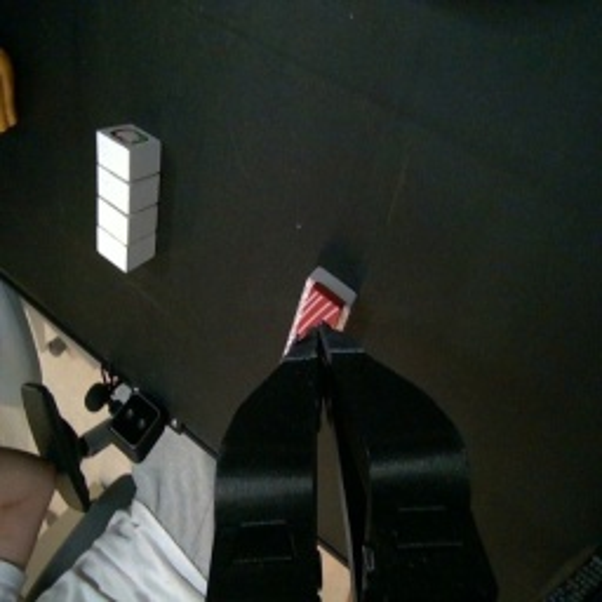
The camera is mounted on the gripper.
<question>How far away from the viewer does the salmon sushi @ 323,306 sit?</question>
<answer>285 mm</answer>
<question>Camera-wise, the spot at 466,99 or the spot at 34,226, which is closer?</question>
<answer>the spot at 466,99</answer>
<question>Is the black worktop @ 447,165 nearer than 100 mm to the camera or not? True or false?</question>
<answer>false</answer>
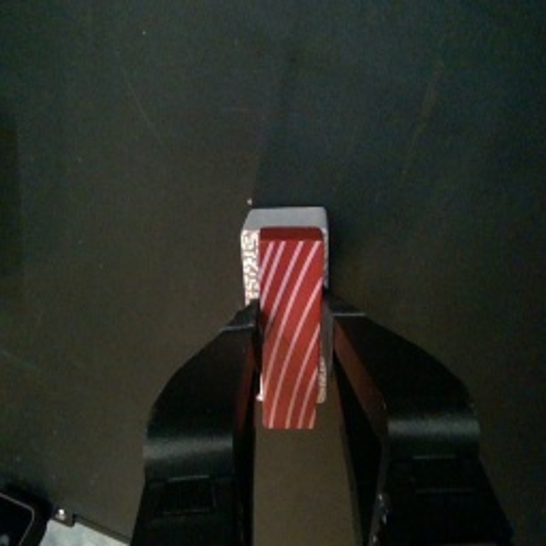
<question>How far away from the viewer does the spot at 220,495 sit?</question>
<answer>70 mm</answer>
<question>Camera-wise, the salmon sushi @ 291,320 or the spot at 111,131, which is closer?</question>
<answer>the salmon sushi @ 291,320</answer>
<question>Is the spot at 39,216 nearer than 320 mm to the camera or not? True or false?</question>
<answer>true</answer>
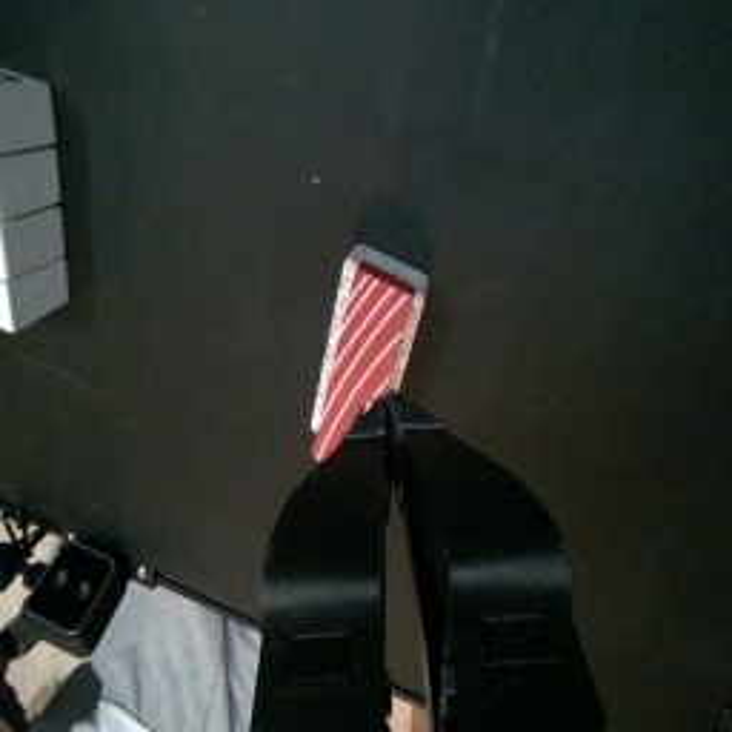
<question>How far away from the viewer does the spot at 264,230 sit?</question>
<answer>235 mm</answer>
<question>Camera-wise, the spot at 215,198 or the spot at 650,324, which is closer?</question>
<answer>the spot at 650,324</answer>
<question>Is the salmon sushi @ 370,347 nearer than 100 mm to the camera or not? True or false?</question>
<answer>false</answer>
